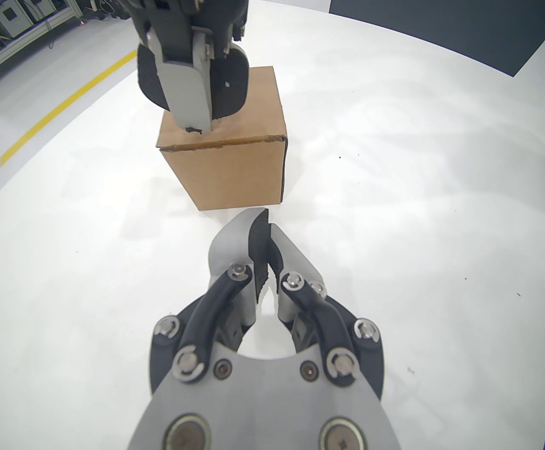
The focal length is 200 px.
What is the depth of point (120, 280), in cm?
17.3
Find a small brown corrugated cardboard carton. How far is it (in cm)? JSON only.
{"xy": [231, 166], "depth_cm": 14.7}
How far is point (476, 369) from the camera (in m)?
0.135
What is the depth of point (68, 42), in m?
1.717
